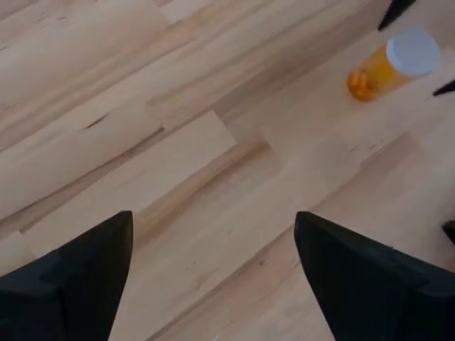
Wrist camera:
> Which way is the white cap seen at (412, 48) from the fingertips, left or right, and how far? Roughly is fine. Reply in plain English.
The lateral offset of the white cap seen at (412, 48) from the gripper fingertips is 18 cm right.
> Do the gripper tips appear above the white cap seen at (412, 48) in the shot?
No.
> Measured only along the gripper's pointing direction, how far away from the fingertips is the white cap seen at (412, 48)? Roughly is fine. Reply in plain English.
Depth-wise, along the approach, the white cap seen at (412, 48) lies in front of the fingers by 19 cm.
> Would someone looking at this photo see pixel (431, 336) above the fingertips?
No.
